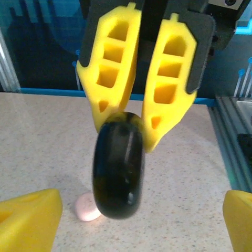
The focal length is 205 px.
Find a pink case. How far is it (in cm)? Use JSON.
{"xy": [88, 206], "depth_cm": 32.6}
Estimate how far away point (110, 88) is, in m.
0.099
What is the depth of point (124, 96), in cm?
10.4
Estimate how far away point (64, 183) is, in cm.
38.9
